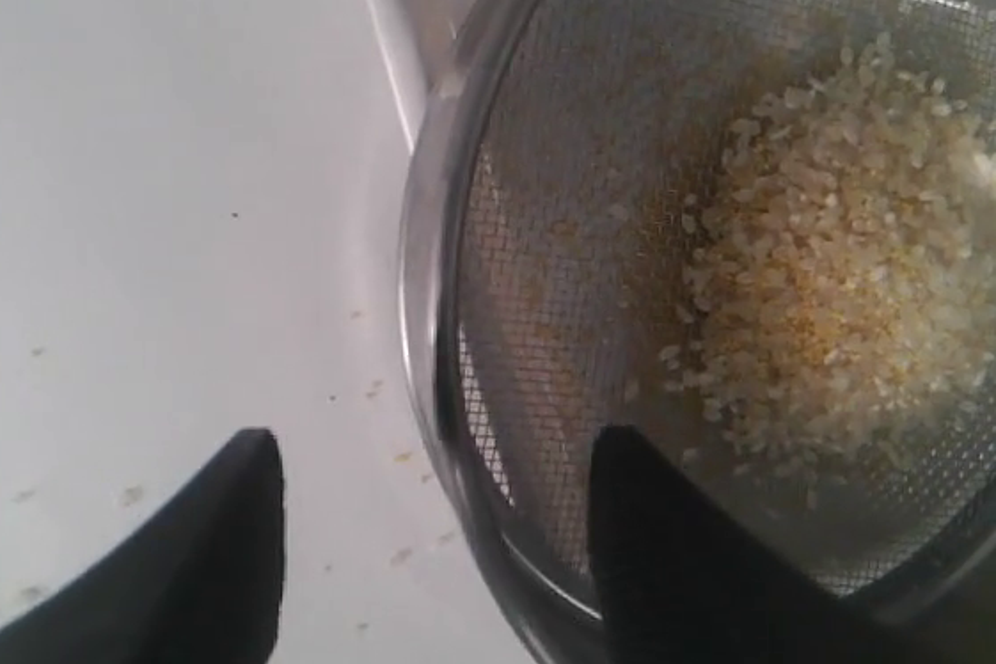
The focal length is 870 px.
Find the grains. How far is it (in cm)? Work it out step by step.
Pixel: (837, 299)
Edges: (700, 411), (983, 136)
Span in pixels = √((983 - 700)² + (411 - 136)²) = 395 px
True span ≈ 9.6 cm
Depth = focal length × true span / span in pixels = 870 × 9.6 / 395 = 21.1 cm
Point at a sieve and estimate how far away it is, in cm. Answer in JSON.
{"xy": [426, 228], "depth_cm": 19.7}
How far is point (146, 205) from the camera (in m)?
0.189
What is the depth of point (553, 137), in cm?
20.1
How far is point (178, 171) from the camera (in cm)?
19.0
